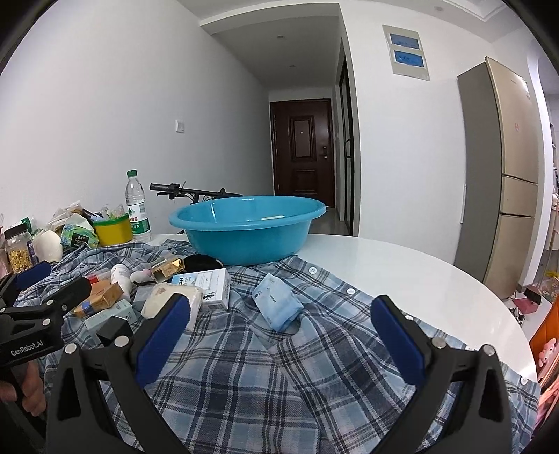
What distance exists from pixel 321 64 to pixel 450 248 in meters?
2.964

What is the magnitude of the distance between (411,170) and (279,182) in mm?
3200

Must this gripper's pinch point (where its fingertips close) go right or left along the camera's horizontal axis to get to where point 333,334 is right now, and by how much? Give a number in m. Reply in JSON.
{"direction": "right", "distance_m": 0.054}

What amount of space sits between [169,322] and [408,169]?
1.676m

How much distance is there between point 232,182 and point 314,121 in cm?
245.5

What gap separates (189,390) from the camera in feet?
0.463

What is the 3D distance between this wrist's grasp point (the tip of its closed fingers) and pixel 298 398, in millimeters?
103

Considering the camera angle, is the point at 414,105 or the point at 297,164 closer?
the point at 414,105

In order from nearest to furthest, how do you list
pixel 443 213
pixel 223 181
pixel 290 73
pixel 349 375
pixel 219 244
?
1. pixel 349 375
2. pixel 219 244
3. pixel 443 213
4. pixel 223 181
5. pixel 290 73

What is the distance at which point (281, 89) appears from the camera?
3619 mm

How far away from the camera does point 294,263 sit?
355 millimetres

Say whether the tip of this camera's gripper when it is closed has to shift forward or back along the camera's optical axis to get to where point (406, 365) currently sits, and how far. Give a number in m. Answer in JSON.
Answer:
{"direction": "back", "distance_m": 0.067}

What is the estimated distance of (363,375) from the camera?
150mm

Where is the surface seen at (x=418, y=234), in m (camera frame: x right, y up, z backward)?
(1.119, -0.009, -1.460)

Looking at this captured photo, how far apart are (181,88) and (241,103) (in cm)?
136.1

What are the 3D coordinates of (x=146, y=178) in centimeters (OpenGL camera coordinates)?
(-78.3, 32.9, -106.9)

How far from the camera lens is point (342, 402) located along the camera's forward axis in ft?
0.446

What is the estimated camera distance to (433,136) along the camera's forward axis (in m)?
1.178

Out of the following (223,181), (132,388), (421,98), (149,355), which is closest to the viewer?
(132,388)

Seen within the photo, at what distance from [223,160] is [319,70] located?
7.520 feet

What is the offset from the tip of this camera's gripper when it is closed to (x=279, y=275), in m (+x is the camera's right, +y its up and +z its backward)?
(0.000, -0.033, -0.226)

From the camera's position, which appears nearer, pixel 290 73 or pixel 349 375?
pixel 349 375

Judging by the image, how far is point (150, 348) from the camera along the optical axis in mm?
63

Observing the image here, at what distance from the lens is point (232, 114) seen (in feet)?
7.216

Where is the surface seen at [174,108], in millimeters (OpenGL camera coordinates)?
(-743, 892, -1211)

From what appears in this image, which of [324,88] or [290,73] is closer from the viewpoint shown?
[290,73]

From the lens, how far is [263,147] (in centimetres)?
354.1
